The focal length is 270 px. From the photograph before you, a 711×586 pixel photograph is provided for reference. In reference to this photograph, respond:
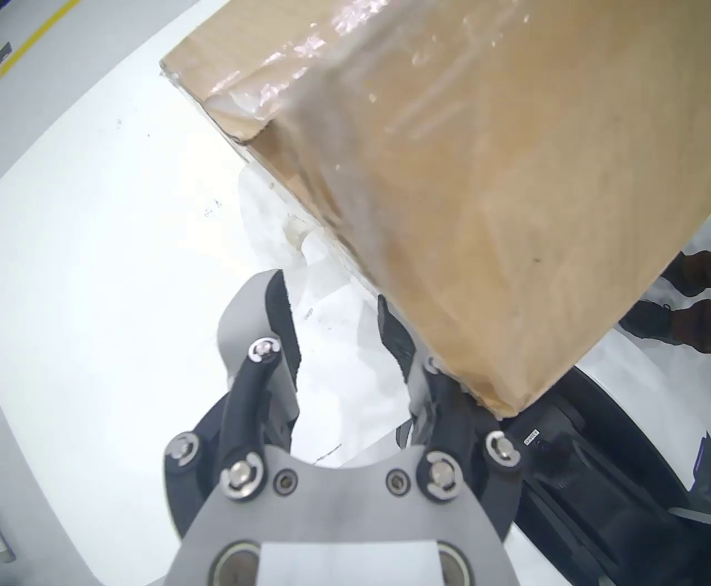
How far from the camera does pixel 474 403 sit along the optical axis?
83mm

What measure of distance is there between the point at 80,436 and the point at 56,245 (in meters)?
0.245

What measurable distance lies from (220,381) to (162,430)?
0.093 m

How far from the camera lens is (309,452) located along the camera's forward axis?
275mm

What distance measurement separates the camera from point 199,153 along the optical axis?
1.019ft

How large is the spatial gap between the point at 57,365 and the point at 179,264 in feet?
0.691

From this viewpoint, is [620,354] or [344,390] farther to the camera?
[620,354]

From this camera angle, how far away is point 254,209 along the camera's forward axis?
0.981 feet

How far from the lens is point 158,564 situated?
0.281 metres

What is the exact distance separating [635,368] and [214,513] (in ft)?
2.547

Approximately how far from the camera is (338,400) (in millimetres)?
276

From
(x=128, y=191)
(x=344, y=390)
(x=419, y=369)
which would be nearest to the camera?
(x=419, y=369)

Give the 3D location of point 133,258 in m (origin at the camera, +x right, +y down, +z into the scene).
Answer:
(-0.255, -0.044, 0.308)

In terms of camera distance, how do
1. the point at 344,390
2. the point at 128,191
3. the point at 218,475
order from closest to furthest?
the point at 218,475 < the point at 344,390 < the point at 128,191

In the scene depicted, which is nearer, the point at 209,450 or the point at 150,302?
the point at 209,450

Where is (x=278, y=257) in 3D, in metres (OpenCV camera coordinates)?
(-0.074, -0.042, 0.293)

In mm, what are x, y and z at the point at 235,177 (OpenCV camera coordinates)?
(-129, -137, 304)

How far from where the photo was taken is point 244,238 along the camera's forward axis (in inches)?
11.72

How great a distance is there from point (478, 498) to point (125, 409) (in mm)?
383

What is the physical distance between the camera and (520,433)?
1.949 ft

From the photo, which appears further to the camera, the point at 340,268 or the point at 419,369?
the point at 340,268

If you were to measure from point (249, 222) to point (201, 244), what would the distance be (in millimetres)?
61

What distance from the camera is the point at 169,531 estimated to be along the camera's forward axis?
0.928ft
